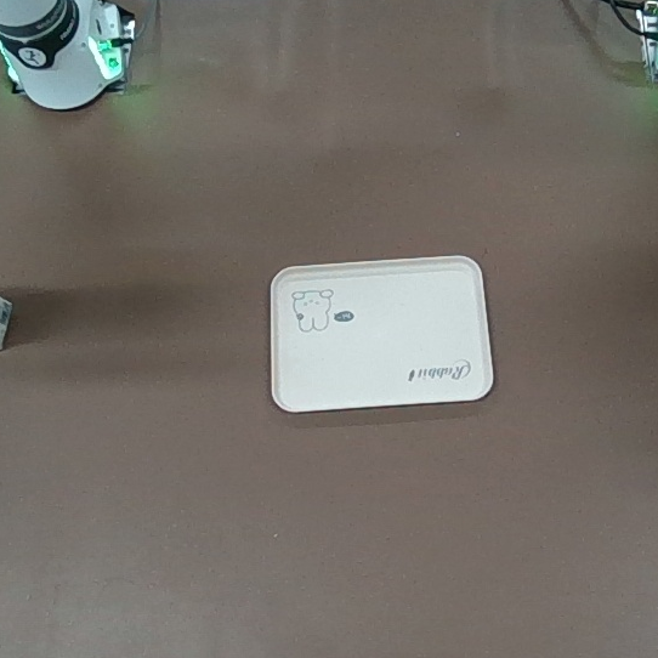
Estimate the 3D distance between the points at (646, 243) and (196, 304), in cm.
66.8
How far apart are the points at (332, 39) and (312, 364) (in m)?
0.561
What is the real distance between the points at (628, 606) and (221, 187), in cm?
82.8
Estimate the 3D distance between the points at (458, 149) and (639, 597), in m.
0.695
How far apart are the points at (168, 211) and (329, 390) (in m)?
0.381
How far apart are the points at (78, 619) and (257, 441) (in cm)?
31.5
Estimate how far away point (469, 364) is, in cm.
111.8
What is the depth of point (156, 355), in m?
1.140
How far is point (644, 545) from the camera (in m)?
1.028
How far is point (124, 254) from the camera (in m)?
1.195
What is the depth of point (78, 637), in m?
1.004
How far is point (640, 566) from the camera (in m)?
1.019
